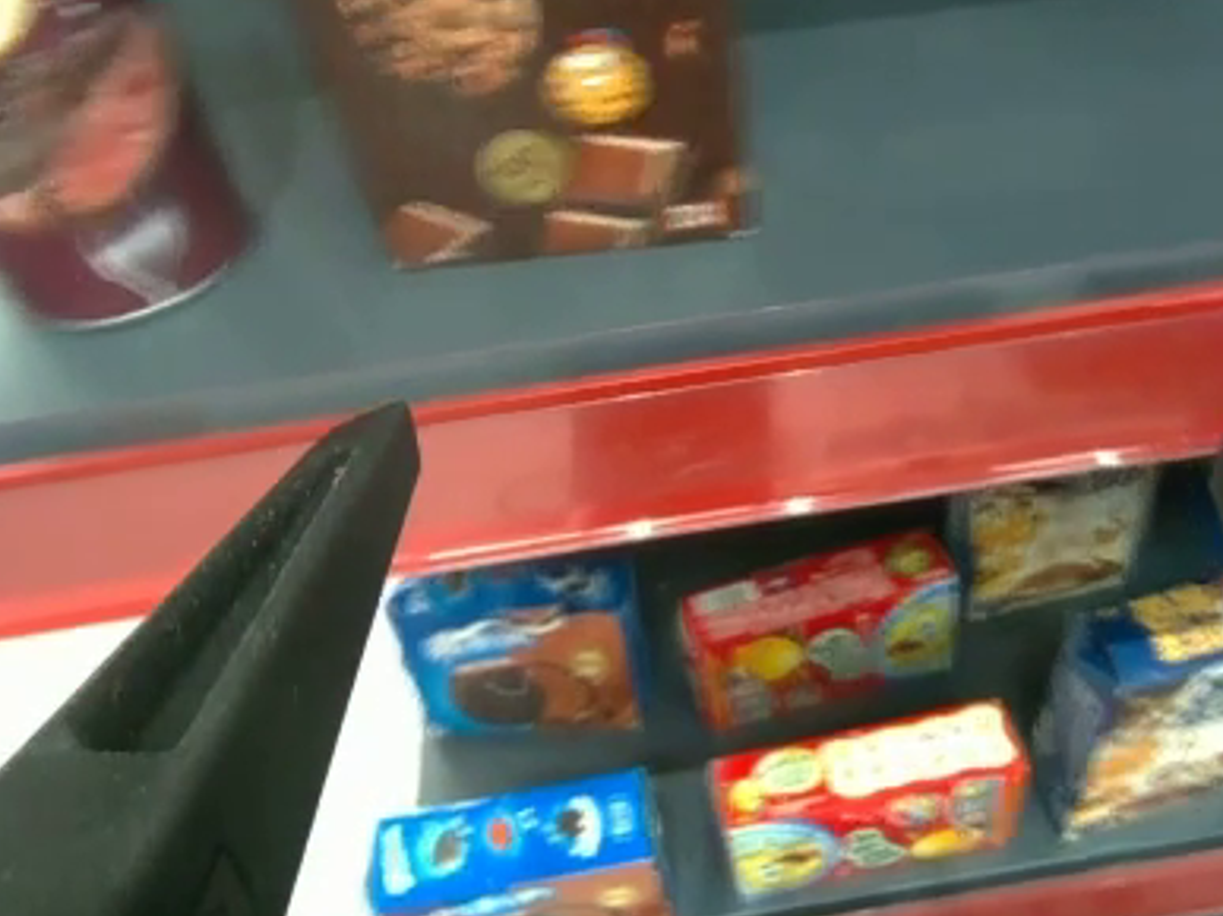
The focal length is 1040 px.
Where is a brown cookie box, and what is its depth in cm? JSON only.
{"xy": [526, 86], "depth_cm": 21.7}
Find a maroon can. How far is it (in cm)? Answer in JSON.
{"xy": [55, 118], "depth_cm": 21.4}
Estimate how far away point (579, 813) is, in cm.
48.2
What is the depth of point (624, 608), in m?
0.539
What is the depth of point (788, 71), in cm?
30.6
